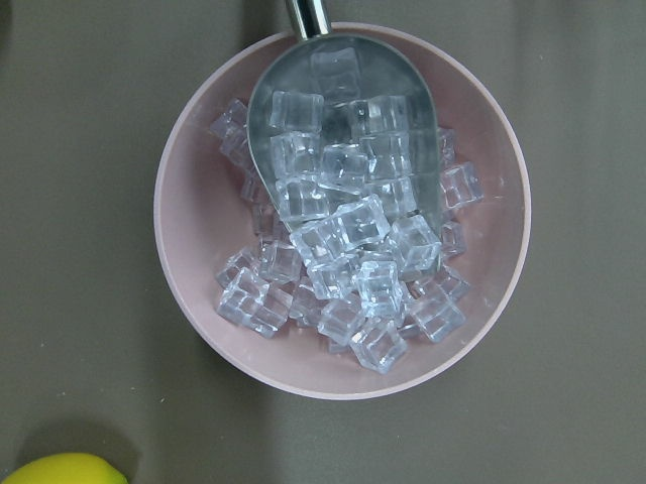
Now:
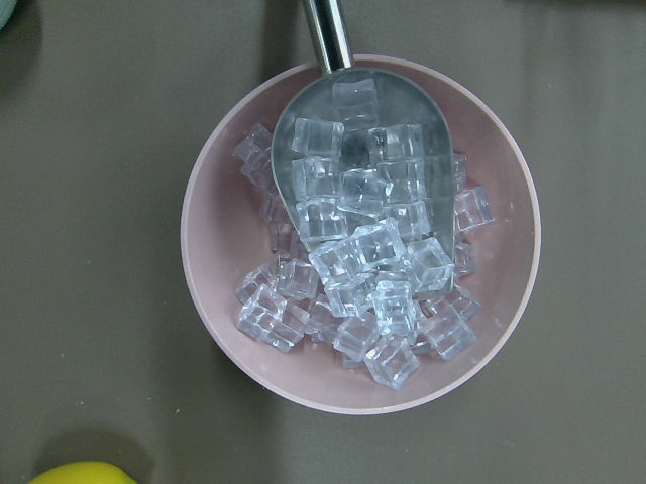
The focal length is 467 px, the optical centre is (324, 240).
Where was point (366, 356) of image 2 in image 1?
[352, 339]
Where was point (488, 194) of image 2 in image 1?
[477, 170]
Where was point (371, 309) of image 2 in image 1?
[356, 290]
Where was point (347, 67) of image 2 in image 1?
[324, 33]
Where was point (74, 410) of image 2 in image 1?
[56, 401]
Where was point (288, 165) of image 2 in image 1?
[266, 142]
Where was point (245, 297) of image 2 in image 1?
[226, 281]
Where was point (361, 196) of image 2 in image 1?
[342, 171]
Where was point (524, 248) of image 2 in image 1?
[514, 225]
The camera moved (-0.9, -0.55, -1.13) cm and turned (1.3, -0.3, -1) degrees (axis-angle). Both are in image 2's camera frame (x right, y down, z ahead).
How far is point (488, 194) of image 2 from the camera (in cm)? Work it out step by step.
Match in image 1: (477, 170)
Lens distortion: small
Without the rotation = (477, 170) rotated by (-1.3, 0.3, 1) degrees = (480, 183)
Shift in y = 183 − 194 = -11 px
Pixels from centre = 183 − 240 = -57 px
Depth = (focal length × move down − pixels from centre × move ahead) ÷ shift = (467 × (-0.55) − (-57) × (-1.13)) ÷ (-11) = (-256.85 − 64.41) ÷ (-11) = -321.26 ÷ (-11) = 29.2 cm
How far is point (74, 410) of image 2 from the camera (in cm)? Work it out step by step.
Match in image 1: (56, 401)
Lens distortion: small
Without the rotation = (56, 401) rotated by (-1.3, 0.3, 1) degrees = (54, 408)
Shift in x = 54 − 74 = -20 px
Pixels from centre = 54 − 324 = -270 px
Depth = (focal length × move right − pixels from centre × move ahead) ÷ shift = (467 × (-0.9) − (-270) × (-1.13)) ÷ (-20) = (-420.3 − 305.1) ÷ (-20) = -725.4 ÷ (-20) = 36.3 cm
